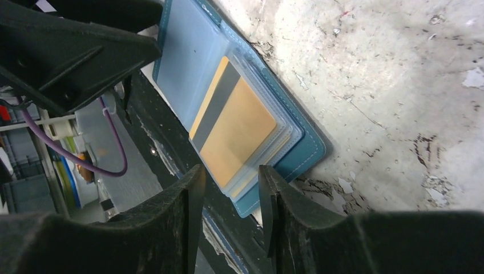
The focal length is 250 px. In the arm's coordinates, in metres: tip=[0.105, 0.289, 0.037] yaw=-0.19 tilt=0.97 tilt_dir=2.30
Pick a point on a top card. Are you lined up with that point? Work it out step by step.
Top card: at (237, 134)
Going straight down, the gripper lands at: (252, 161)
Error right in the picture ≈ -0.013 m
Error up in the picture ≈ 0.015 m
Picture right, in the arm's axes = (cos(yaw), sin(yaw)) = (cos(-0.19), sin(-0.19)) = (0.982, -0.189)
Picture up, in the arm's axes = (-sin(yaw), cos(yaw)) = (0.189, 0.982)
Move = error right * picture right + error up * picture up = -0.013 * (0.982, -0.189) + 0.015 * (0.189, 0.982) = (-0.010, 0.017) m
New position = tip + move = (0.105, 0.289) + (-0.010, 0.017) = (0.095, 0.306) m
Length of the move = sqrt((-0.010)^2 + 0.017^2) = 0.01972 m
Lined up (within 0.02 m)? 0.01972 < 0.02, so yes
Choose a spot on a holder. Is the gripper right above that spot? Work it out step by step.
Holder: at (302, 151)
Going straight down, the gripper lands at: (252, 161)
Error right in the picture ≈ 0.034 m
Error up in the picture ≈ 0.017 m
Picture right, in the arm's axes = (cos(yaw), sin(yaw)) = (cos(-0.19), sin(-0.19)) = (0.982, -0.189)
Picture up, in the arm's axes = (-sin(yaw), cos(yaw)) = (0.189, 0.982)
Move = error right * picture right + error up * picture up = 0.034 * (0.982, -0.189) + 0.017 * (0.189, 0.982) = (0.037, 0.010) m
New position = tip + move = (0.105, 0.289) + (0.037, 0.010) = (0.142, 0.299) m
Length of the move = sqrt(0.037^2 + 0.010^2) = 0.038 m
Lined up (within 0.02 m)? 0.038 >= 0.02, so no
